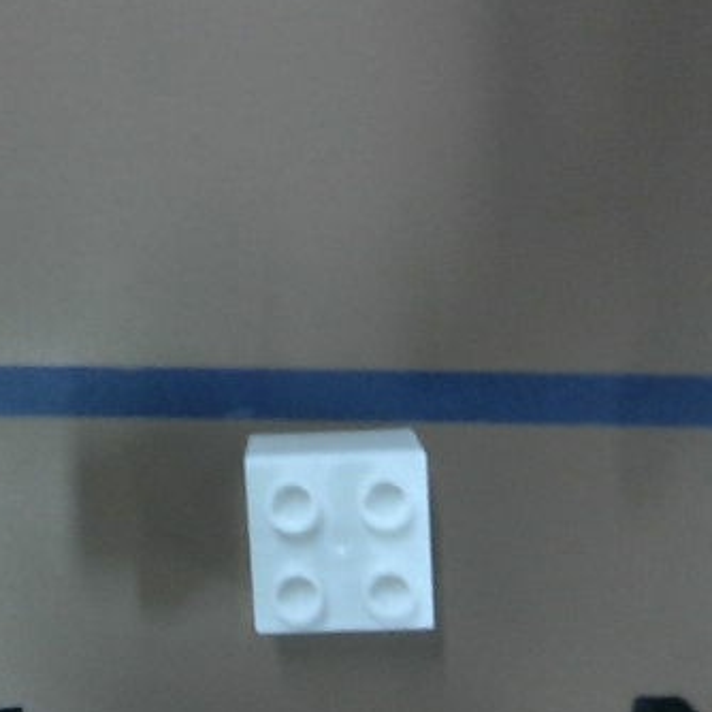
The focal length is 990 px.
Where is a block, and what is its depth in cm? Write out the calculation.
Pixel: (340, 561)
Edge pixels: (334, 431), (344, 631)
Size in the image = sqrt((344 - 334)**2 + (631 - 431)**2) = 200 px
Physical size ~ 3.7 cm
Depth = focal length * physical size / size in the image = 990 * 3.7 / 200 = 18.3 cm
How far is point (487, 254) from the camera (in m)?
0.19
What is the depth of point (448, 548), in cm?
20.0
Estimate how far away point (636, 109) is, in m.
0.19
